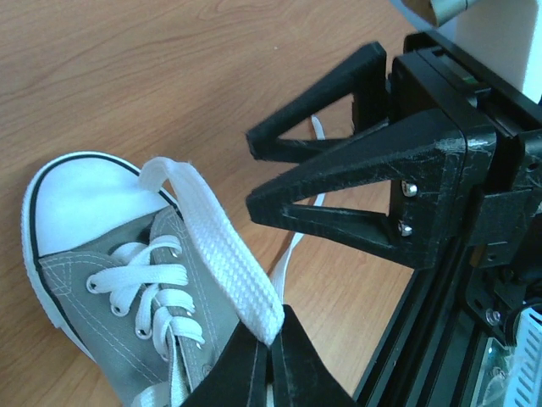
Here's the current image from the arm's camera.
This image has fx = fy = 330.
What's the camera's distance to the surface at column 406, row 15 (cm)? I'd say 49.8 cm.
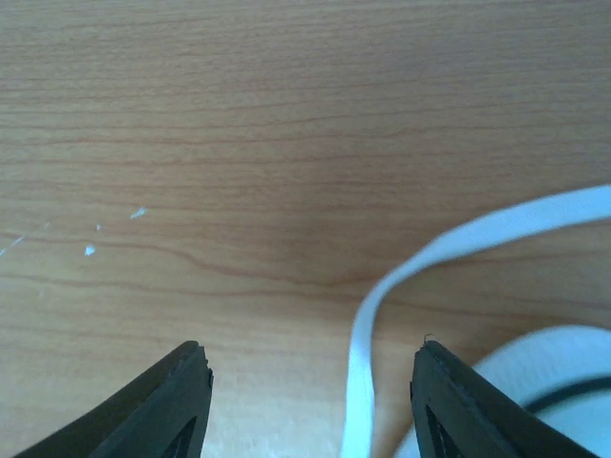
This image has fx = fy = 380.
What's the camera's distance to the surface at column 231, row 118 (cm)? I'd say 13.7 cm.
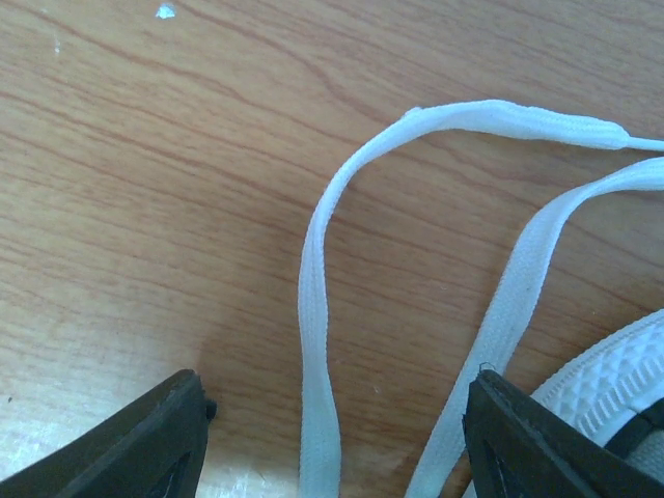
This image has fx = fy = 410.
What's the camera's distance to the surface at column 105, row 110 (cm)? I'd say 9.5 cm.
